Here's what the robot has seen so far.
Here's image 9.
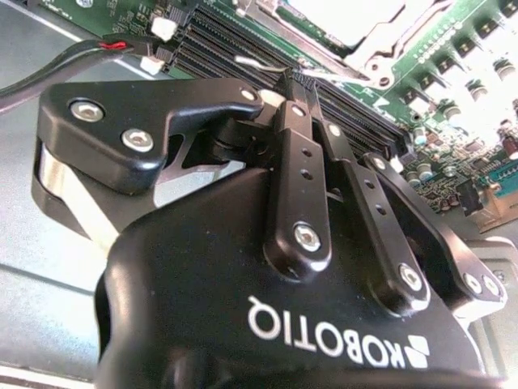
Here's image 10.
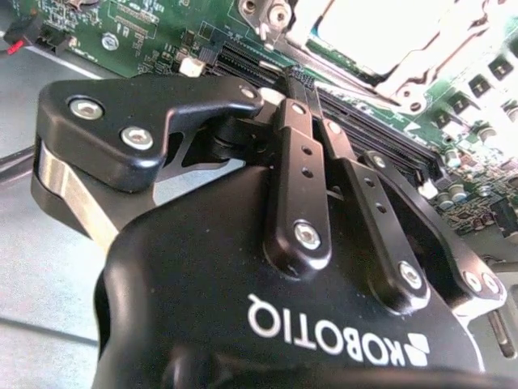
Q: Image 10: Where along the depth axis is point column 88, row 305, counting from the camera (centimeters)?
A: 10.4 centimeters
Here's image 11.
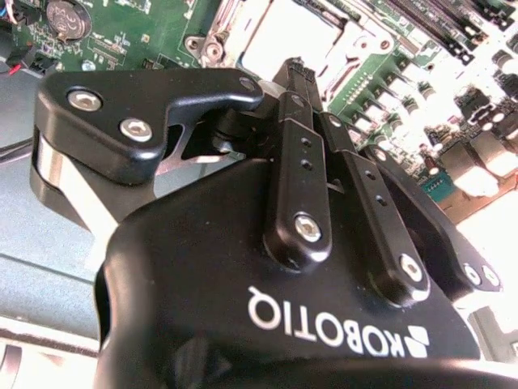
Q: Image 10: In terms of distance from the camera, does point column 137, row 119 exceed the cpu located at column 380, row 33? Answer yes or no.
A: No
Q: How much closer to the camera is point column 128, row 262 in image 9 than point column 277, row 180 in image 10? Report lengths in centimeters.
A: 2.7 centimeters
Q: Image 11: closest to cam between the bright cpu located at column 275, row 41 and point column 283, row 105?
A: Point column 283, row 105
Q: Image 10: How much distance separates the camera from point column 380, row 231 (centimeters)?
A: 7.4 centimeters
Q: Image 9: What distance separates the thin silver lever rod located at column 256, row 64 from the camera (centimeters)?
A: 16.2 centimeters
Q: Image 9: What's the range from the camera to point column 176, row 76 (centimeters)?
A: 17.7 centimeters
